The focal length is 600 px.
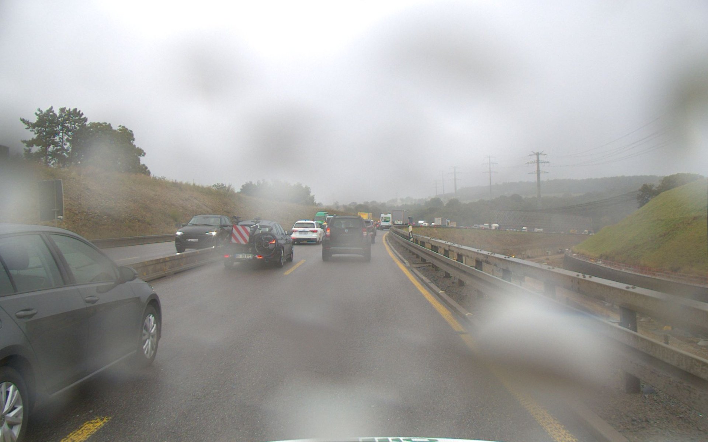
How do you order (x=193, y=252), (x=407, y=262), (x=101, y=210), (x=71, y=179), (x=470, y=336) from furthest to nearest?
1. (x=71, y=179)
2. (x=101, y=210)
3. (x=407, y=262)
4. (x=193, y=252)
5. (x=470, y=336)

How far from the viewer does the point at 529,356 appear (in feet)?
21.4

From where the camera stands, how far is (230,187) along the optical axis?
16845mm

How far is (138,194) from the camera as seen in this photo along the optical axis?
64817mm

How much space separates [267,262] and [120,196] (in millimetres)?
46551

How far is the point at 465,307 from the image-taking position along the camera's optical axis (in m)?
10.2

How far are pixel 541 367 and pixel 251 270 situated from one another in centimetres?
1228

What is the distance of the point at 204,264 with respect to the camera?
16.6m

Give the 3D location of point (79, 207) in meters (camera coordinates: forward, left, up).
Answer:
(46.77, 22.03, 0.77)

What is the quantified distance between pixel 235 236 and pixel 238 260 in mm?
657

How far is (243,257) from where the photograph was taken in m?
16.9

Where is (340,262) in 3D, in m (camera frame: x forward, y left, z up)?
(21.32, 0.69, -1.52)

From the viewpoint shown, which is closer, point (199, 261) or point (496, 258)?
point (496, 258)

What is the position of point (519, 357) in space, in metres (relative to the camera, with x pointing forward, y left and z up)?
(6.62, -1.77, -1.49)

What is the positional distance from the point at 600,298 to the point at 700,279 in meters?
85.4

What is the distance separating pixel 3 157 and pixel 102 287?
1901 inches

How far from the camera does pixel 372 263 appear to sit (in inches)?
832

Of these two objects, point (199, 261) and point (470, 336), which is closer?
point (470, 336)

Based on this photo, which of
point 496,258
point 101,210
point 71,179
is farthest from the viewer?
point 71,179

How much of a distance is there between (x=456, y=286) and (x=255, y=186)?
680 cm

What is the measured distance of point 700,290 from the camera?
79009 mm

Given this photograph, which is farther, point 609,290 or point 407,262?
point 407,262

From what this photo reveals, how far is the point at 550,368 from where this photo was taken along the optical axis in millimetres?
5920
